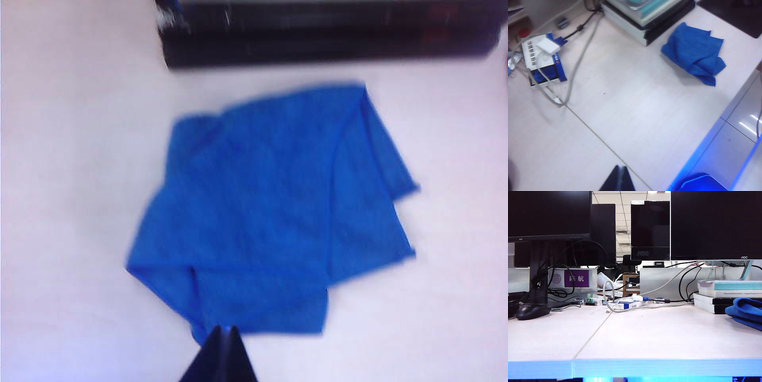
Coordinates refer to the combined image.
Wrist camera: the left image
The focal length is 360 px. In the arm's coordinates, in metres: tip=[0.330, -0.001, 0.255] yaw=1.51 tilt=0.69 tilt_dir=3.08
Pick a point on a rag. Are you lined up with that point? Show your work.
Rag: pixel (270, 216)
Spot straight below the gripper: (250, 272)
Error right in the image ≈ 0.015 m
Error up in the image ≈ 0.045 m
Image right, in the arm's axes = (cos(yaw), sin(yaw)) = (cos(1.51), sin(1.51)) = (0.061, 0.998)
Image up, in the arm's axes = (-sin(yaw), cos(yaw)) = (-0.998, 0.061)
Move = error right * image right + error up * image up = 0.015 * (0.061, 0.998) + 0.045 * (-0.998, 0.061) = (-0.044, 0.018) m
New position = tip + move = (0.330, -0.001) + (-0.044, 0.018) = (0.286, 0.017) m
Length of the move = sqrt((-0.044)^2 + 0.018^2) = 0.048 m
Lined up (within 0.02 m)? 0.048 >= 0.02, so no
